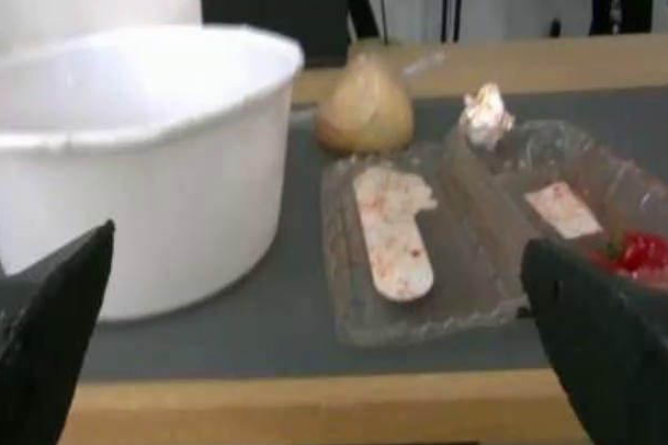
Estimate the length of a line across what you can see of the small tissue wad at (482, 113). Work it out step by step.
Real size ~ 4.7 cm
Edges: (473, 94), (497, 142)
Size in pixels = sqrt((497 - 473)**2 + (142 - 94)**2) = 54 px
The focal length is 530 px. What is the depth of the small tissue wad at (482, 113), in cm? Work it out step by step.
Depth = focal length * real size / size in pixels = 530 * 4.7 / 54 = 46.1 cm
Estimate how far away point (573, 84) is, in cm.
62.3
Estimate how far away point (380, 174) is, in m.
0.403
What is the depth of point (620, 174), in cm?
34.5
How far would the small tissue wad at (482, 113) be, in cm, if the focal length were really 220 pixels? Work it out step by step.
Depth = focal length * real size / size in pixels = 220 * 4.7 / 54 = 19.1 cm
